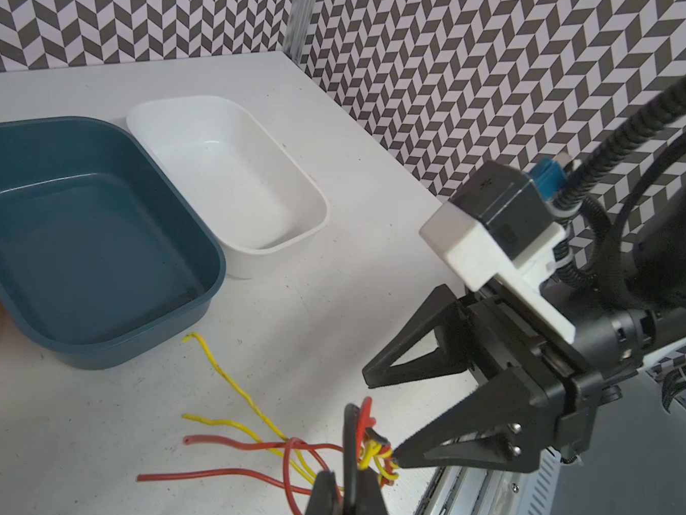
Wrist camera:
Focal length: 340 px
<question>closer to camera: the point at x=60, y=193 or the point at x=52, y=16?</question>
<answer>The point at x=60, y=193</answer>
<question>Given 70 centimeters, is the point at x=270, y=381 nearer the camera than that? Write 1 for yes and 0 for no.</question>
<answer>1</answer>
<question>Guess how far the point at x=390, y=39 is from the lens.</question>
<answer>73.9 centimeters</answer>
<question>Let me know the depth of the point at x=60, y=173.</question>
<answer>40.6 centimeters</answer>
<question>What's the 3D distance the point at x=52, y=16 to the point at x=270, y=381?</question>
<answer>56.8 centimeters</answer>
